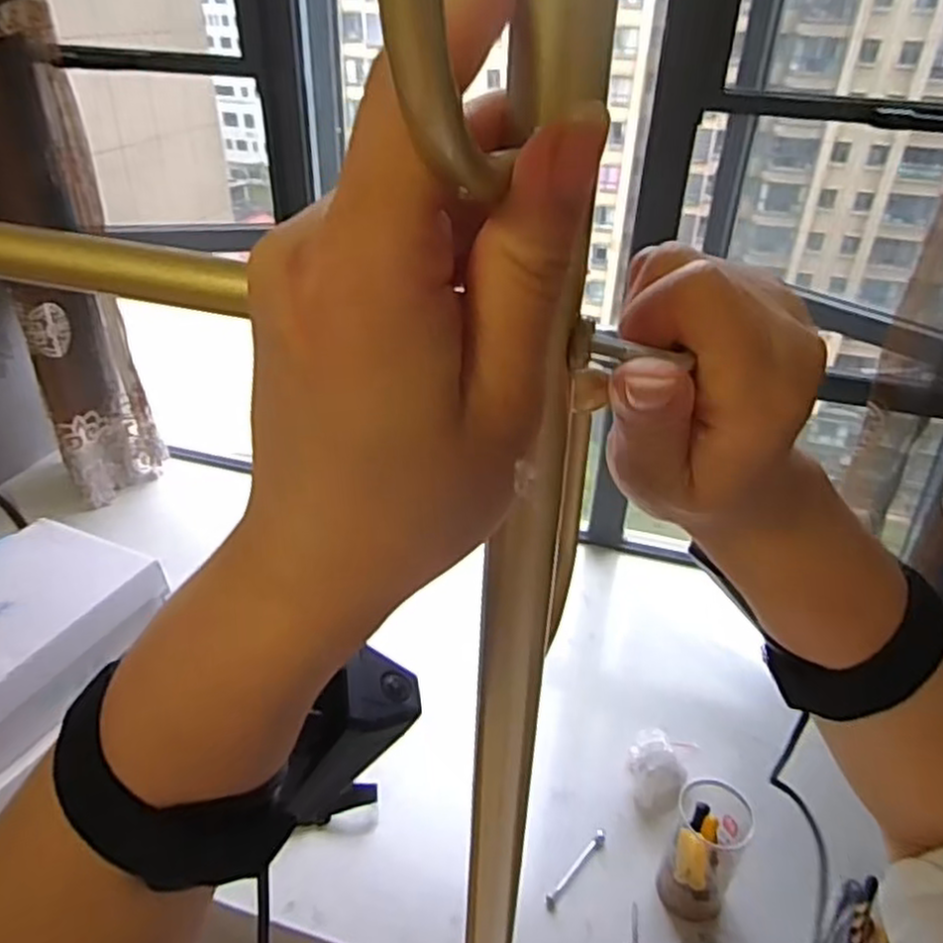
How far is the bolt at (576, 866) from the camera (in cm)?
98.1
